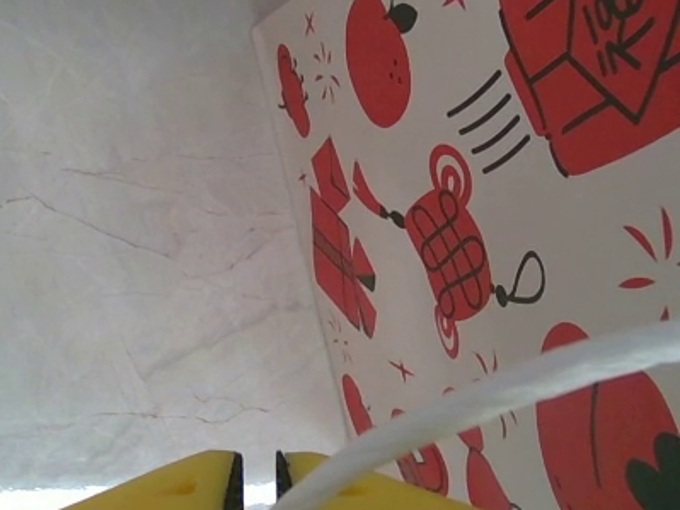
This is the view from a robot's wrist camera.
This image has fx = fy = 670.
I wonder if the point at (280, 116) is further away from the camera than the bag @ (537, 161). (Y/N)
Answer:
Y
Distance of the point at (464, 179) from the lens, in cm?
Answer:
Depth: 15.6 cm.
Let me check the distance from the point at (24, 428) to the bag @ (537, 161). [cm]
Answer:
Around 21.6 cm, point to point.
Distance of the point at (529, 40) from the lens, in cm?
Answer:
Depth: 12.6 cm.
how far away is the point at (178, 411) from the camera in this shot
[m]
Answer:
I'd estimate 0.281 m.
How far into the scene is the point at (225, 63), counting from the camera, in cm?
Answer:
I'd say 27.7 cm.
